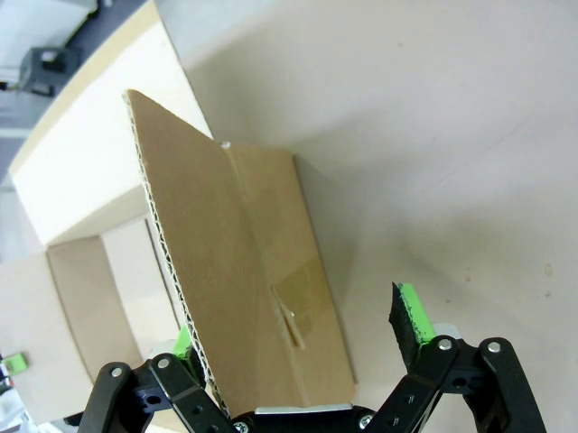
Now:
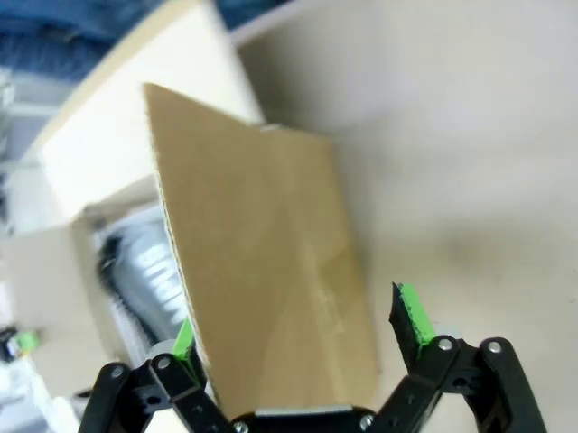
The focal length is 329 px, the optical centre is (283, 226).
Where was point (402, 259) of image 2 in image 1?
[368, 266]
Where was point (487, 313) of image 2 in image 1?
[459, 315]
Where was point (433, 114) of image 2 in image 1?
[390, 118]
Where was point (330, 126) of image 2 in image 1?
[289, 137]
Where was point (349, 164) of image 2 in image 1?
[310, 174]
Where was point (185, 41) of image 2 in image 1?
[137, 62]
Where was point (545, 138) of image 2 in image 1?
[508, 133]
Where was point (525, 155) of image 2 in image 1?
[488, 153]
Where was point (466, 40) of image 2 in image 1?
[422, 39]
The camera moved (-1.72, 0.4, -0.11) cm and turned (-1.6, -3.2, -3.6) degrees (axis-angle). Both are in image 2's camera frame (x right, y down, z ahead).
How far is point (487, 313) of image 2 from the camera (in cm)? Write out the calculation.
Match in image 1: (459, 315)
Lens distortion: too large to triangulate
Depth ≈ 23.9 cm
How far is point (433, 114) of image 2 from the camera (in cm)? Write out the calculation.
Match in image 1: (390, 118)
Lens distortion: too large to triangulate
Depth ≈ 25.3 cm
